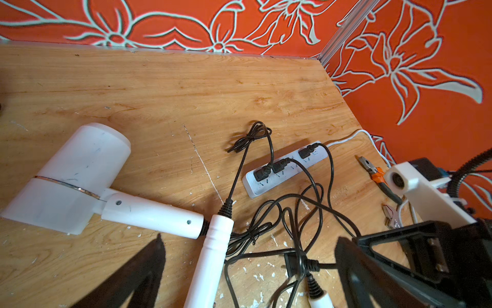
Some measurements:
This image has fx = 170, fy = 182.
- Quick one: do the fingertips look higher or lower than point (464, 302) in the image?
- higher
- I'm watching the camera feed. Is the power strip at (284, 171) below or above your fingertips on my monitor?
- above
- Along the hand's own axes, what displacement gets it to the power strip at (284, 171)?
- 0.073 metres to the right / 0.109 metres down / 0.233 metres forward
